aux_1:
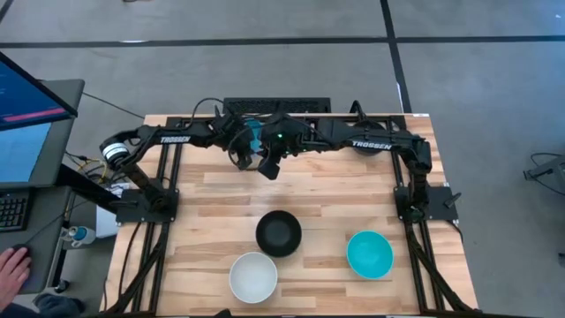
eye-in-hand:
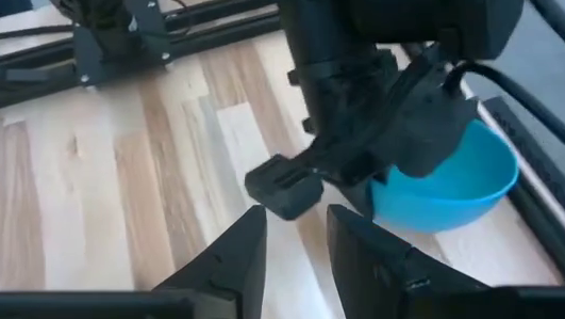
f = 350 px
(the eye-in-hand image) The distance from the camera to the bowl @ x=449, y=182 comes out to 0.34 meters.
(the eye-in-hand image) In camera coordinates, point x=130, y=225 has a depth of 0.37 meters.
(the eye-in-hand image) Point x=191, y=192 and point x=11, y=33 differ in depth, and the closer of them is point x=191, y=192.
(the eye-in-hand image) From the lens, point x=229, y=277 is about 0.06 meters away.
